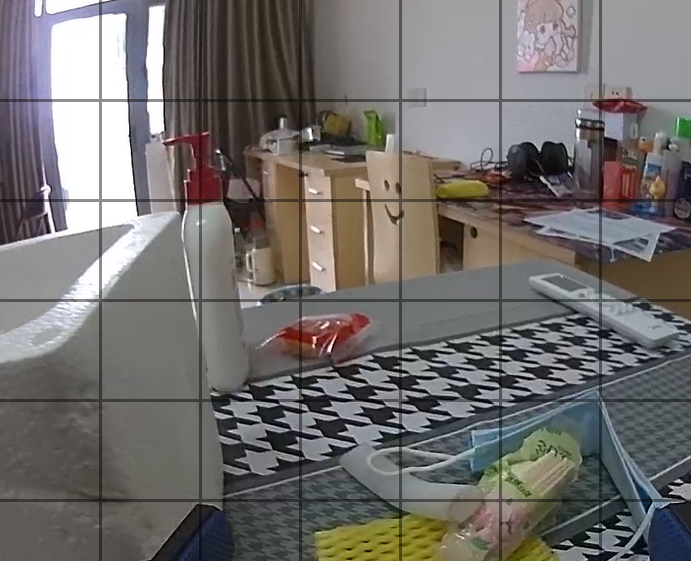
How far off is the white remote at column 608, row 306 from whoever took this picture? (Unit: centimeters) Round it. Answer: 47
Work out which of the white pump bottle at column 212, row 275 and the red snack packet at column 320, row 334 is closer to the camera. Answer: white pump bottle
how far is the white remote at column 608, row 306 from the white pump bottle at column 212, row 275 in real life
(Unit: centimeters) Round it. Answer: 38
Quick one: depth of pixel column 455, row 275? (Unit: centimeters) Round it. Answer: 63
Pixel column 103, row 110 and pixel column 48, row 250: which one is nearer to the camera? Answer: pixel column 48, row 250
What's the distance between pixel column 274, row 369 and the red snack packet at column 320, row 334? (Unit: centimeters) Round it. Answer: 5
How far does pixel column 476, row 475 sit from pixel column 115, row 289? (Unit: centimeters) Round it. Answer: 23
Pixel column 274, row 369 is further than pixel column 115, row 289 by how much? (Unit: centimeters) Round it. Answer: 28
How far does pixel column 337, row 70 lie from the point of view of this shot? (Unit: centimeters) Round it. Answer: 325
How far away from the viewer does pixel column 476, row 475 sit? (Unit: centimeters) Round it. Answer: 28
